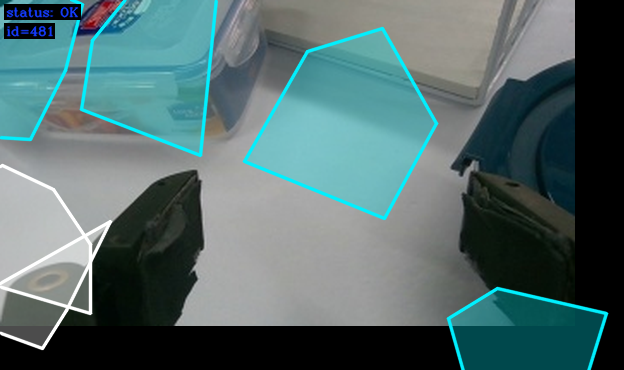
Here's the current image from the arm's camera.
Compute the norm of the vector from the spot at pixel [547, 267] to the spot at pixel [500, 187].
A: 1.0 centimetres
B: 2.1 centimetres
B
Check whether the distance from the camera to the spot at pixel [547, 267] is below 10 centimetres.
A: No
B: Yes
B
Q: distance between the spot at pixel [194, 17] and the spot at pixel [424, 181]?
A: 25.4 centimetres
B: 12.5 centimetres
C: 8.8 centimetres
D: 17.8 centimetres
D
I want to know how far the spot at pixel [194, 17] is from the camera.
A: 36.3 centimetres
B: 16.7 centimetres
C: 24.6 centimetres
C
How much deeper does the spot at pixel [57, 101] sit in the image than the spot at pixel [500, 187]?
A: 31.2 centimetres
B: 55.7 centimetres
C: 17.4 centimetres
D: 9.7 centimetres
C
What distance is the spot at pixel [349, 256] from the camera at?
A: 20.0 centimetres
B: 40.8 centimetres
A
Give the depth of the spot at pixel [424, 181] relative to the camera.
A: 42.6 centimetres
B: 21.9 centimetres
B
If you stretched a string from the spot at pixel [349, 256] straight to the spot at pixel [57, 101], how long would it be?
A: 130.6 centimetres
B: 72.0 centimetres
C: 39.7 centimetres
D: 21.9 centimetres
D
